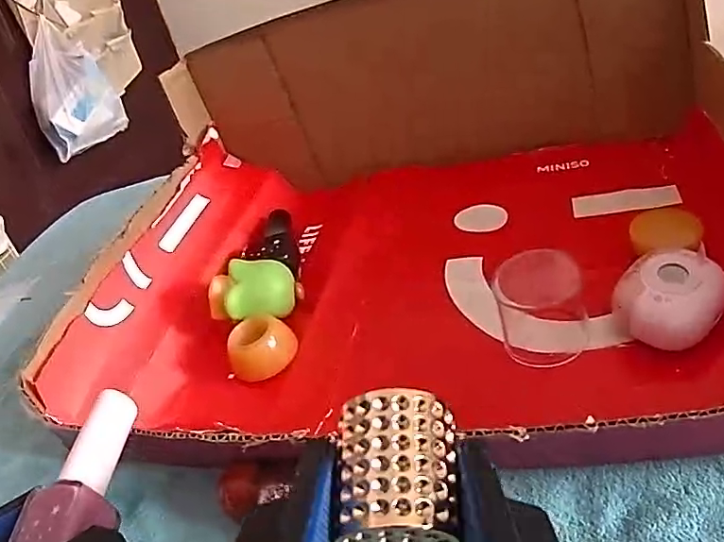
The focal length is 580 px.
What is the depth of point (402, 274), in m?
0.314
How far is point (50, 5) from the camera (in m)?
0.947
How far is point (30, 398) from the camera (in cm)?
24.3
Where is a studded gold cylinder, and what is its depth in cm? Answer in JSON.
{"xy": [399, 496], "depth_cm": 10.2}
